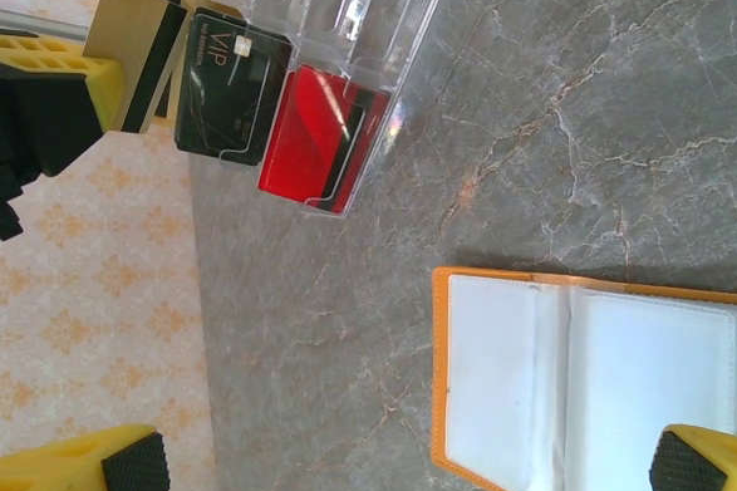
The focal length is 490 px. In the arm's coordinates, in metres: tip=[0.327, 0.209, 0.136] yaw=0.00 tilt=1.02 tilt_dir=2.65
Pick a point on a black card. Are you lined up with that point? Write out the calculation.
Black card: at (235, 62)
Where the gripper would land, going straight down: (684, 365)
Error right in the picture ≈ -0.226 m
Error up in the picture ≈ 0.147 m
Picture right, in the arm's axes = (cos(yaw), sin(yaw)) = (cos(0.00), sin(0.00)) = (1.000, 0.000)
Picture up, in the arm's axes = (-sin(yaw), cos(yaw)) = (0.000, 1.000)
Move = error right × picture right + error up × picture up = -0.226 × (1.000, 0.000) + 0.147 × (0.000, 1.000) = (-0.226, 0.147) m
New position = tip + move = (0.327, 0.209) + (-0.226, 0.147) = (0.101, 0.356) m
Distance to move = √((-0.226)² + 0.147²) = 0.270 m
Lined up (within 0.02 m)? 0.270 ≥ 0.02, so no
